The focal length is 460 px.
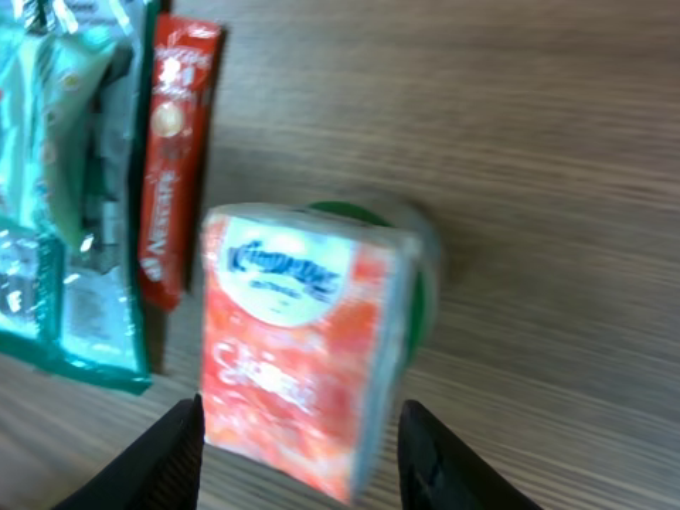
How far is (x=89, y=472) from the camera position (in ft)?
1.067

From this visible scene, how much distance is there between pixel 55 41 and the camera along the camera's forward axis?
0.214 meters

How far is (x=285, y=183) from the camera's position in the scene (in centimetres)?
23.0

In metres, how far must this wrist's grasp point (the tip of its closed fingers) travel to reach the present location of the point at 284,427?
0.032

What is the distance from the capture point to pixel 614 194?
0.190 meters

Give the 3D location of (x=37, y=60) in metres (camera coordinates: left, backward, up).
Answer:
(0.148, -0.210, 0.095)

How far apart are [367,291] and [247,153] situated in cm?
14.7

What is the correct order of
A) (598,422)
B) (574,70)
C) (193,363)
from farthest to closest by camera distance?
1. (193,363)
2. (598,422)
3. (574,70)

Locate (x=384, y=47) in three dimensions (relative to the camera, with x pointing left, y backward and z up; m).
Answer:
(-0.019, -0.204, 0.091)

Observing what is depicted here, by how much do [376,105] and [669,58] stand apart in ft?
0.356

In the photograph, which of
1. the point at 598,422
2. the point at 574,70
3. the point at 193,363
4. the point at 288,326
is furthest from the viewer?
the point at 193,363

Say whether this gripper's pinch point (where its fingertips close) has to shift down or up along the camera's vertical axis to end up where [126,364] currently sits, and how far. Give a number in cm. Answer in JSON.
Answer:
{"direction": "down", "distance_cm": 3.4}

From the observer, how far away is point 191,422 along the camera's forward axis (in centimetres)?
8.4

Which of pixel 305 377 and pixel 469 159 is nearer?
pixel 305 377

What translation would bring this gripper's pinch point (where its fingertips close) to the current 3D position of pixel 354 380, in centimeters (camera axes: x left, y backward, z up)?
(-1.2, -2.2, 0.3)

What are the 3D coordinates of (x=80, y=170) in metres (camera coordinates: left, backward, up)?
(0.145, -0.243, 0.047)

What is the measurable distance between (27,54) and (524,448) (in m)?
0.305

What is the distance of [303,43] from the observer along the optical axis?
214 millimetres

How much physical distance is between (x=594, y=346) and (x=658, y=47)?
0.118 m

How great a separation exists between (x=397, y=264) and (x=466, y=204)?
108 mm

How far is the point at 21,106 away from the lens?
21.4 cm

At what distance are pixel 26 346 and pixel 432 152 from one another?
11.40 inches

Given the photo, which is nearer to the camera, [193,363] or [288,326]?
[288,326]

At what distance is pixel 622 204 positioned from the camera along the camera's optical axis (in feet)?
0.622

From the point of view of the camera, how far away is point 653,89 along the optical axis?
17.9cm

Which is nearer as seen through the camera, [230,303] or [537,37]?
[230,303]

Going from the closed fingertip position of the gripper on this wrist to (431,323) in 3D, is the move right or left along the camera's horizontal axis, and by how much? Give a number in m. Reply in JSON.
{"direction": "right", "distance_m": 0.051}
